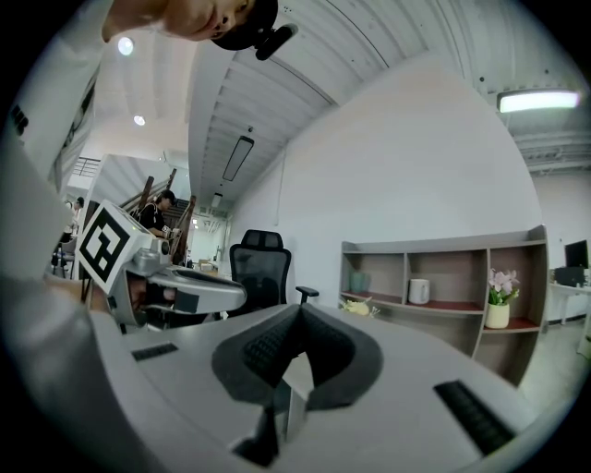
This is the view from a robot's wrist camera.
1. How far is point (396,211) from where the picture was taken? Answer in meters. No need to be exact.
approximately 0.6 meters
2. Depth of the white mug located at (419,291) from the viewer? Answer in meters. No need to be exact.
approximately 0.4 meters
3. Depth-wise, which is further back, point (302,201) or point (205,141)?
point (205,141)
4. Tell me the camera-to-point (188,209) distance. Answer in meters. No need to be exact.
approximately 3.2 meters
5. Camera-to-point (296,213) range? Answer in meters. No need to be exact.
approximately 1.3 meters
